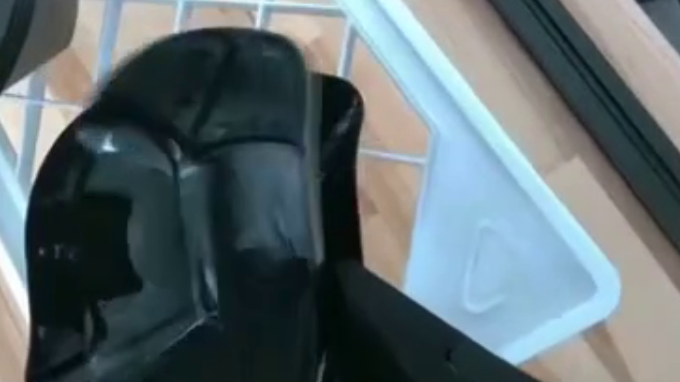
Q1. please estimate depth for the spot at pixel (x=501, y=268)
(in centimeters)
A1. 14.7 cm

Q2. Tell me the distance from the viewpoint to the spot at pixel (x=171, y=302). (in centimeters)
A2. 11.1 cm

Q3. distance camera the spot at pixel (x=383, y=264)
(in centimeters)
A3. 30.6 cm

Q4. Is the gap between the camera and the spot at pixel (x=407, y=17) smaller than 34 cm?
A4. Yep

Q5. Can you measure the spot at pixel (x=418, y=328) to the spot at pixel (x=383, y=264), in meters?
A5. 0.230 m

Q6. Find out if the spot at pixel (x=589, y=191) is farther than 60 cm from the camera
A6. Nope

